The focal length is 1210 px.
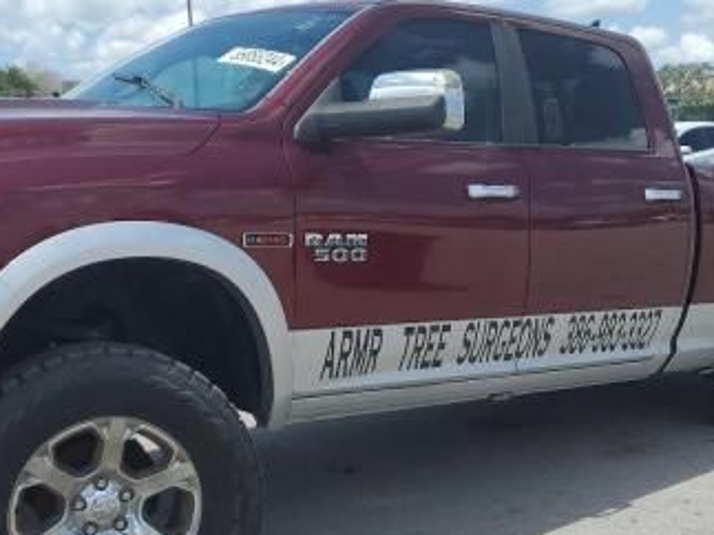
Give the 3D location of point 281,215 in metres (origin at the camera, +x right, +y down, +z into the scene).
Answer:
(-0.23, -0.16, 3.72)

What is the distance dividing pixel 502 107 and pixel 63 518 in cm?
236

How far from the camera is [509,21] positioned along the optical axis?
15.9 feet

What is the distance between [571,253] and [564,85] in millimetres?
740

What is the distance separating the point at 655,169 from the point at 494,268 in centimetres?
118

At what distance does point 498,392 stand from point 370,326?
81 cm

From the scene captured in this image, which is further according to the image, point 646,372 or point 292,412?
point 646,372

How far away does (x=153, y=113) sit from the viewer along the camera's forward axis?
3673 millimetres

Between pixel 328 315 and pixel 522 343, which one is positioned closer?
pixel 328 315

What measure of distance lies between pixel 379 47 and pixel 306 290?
977 millimetres

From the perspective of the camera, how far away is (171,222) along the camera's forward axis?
11.3 feet

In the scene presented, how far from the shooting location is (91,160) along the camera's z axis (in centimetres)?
335

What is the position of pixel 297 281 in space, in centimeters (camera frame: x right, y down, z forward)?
(-19, 5, 377)

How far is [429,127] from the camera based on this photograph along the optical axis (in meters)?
3.75

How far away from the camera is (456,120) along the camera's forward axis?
12.7 ft

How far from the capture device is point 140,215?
3387 mm

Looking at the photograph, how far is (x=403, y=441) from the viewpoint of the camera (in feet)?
19.5

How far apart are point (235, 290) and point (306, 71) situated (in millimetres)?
822

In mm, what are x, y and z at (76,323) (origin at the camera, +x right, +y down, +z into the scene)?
(-908, 182, 3853)

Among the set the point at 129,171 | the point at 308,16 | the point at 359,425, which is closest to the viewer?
the point at 129,171

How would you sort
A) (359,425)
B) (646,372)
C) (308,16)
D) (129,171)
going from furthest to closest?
(359,425) > (646,372) > (308,16) > (129,171)

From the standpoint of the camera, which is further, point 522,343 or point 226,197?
point 522,343

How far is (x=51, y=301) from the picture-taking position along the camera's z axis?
3583mm
